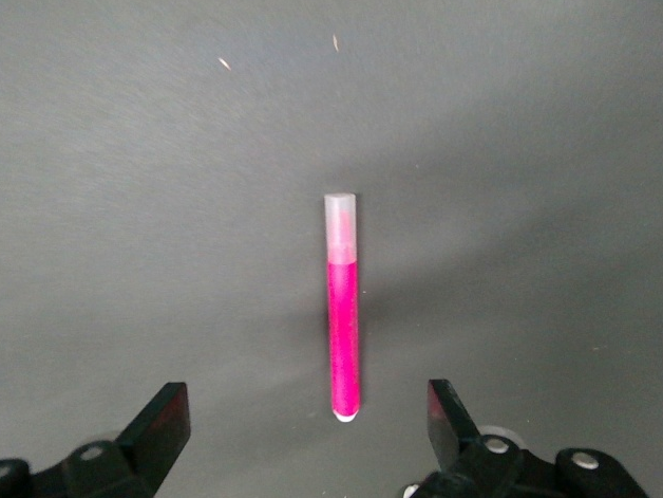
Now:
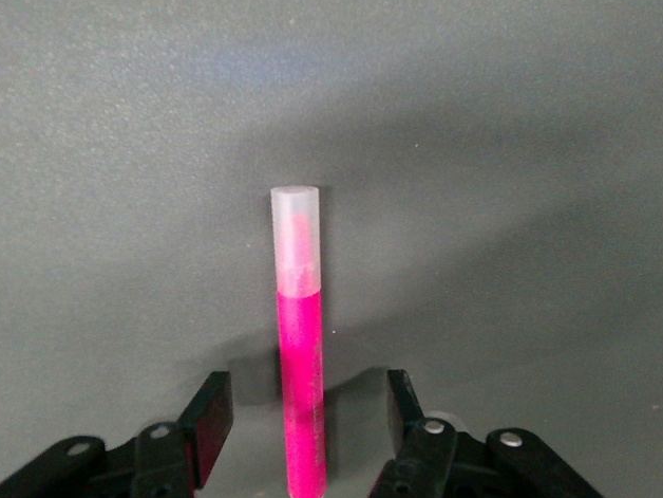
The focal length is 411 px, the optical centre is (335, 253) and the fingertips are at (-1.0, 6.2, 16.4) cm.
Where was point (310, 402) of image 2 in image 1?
[350, 338]
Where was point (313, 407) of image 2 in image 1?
[351, 342]
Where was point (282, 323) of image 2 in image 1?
[331, 282]
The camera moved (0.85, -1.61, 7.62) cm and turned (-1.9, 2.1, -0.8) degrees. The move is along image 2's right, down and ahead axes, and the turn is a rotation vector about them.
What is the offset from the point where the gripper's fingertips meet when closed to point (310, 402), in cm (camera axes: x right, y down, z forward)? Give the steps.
Same point in image 1: (350, 338)
Lens distortion: small
With the camera's turn undone = (350, 338) rotated by (1.9, -2.1, 0.8) degrees = (334, 324)
Disparity in y = 324 - 402 = -78 px
Pixels from centre = 324 - 253 = 71 px
Depth = (focal length * move down - pixels from centre * move ahead) / disparity = (411 * (-1.61) - 71 * 7.62) / (-78) = (-661.71 - 541.02) / (-78) = -1202.73 / (-78) = 15.4 cm
Right of the camera = (x - centre x) * depth / focal length = (310 - 335) * 15.4 / 411 = -0.9 cm
Down from the camera = (y - centre y) * depth / focal length = (402 - 253) * 15.4 / 411 = 5.6 cm
Offset = (right, down, depth) - fingertips = (-0.9, 5.6, 15.4) - (-1.0, 6.2, 16.4) = (0.1, -0.6, -1.0) cm
If I closed now, would that point be between the fingertips? yes
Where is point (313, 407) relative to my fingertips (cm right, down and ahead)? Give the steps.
Same point in image 1: (351, 342)
Lens distortion: small
With the camera's turn undone = (351, 342) rotated by (1.9, -2.1, 0.8) degrees = (335, 328)
Disparity in y = 328 - 407 = -79 px
Pixels from centre = 328 - 253 = 75 px
Depth = (focal length * move down - pixels from centre * move ahead) / disparity = (411 * (-1.61) - 75 * 7.62) / (-79) = (-661.71 - 571.5) / (-79) = -1233.21 / (-79) = 15.6 cm
Right of the camera = (x - centre x) * depth / focal length = (313 - 335) * 15.6 / 411 = -0.8 cm
Down from the camera = (y - centre y) * depth / focal length = (407 - 253) * 15.6 / 411 = 5.8 cm
Offset = (right, down, depth) - fingertips = (-0.8, 5.8, 15.6) - (-1.0, 6.2, 16.4) = (0.2, -0.4, -0.8) cm
If I closed now, would that point be between the fingertips? yes
